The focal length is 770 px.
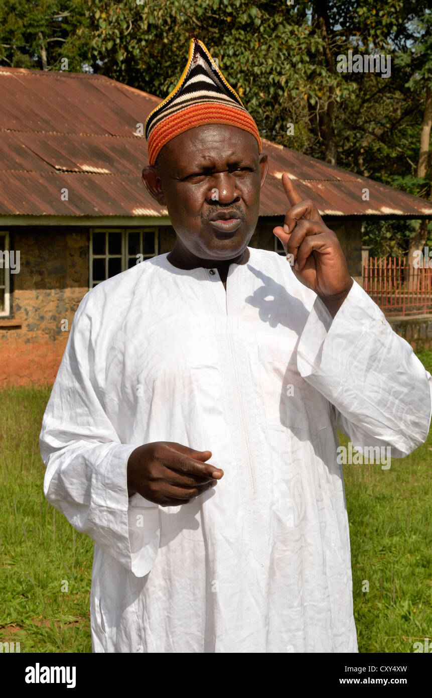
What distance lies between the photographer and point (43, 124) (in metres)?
11.8

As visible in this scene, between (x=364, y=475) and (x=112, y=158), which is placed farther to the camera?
(x=112, y=158)

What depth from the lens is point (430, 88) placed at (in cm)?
1934

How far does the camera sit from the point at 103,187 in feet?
34.5

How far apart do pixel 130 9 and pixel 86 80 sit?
1933 millimetres

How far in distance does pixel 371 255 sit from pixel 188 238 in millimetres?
24830

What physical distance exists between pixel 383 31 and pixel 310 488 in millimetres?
17282

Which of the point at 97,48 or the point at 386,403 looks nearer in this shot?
the point at 386,403

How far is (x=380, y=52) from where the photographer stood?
1709 centimetres

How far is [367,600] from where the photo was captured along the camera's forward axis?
15.0 ft

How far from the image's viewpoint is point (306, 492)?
197 centimetres

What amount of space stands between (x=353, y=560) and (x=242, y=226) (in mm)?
3636

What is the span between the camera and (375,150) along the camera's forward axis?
2469 centimetres

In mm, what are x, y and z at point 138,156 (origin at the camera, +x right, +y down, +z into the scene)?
(-1186, -2947, 11820)

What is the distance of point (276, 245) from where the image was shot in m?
13.1

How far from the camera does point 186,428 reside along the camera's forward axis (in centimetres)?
194

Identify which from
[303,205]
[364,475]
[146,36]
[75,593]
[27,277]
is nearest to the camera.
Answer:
[303,205]

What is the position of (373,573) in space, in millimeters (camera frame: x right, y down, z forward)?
(995, 1422, 4875)

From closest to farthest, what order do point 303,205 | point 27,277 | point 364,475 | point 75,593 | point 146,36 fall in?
point 303,205 → point 75,593 → point 364,475 → point 27,277 → point 146,36

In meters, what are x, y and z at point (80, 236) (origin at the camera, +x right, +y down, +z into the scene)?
(-1.89, -1.56, 10.73)

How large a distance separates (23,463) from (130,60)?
1259cm

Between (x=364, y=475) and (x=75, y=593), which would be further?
(x=364, y=475)

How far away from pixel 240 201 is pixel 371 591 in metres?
3.39
